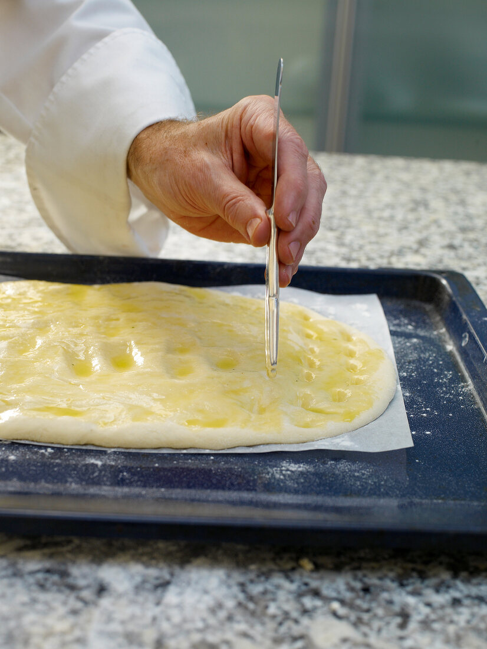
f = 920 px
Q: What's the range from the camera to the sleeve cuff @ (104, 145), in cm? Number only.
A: 62.6
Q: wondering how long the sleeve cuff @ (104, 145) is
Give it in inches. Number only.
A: 6.3
